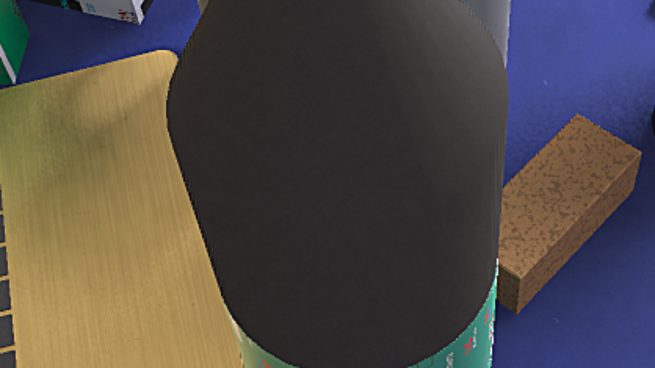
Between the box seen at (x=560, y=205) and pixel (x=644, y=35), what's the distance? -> 14.2 cm.
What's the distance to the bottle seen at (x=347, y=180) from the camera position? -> 25.8 cm.
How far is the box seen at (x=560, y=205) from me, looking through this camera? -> 50.0 cm.
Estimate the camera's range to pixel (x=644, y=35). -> 59.3 cm.
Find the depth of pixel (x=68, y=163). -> 56.3 cm.
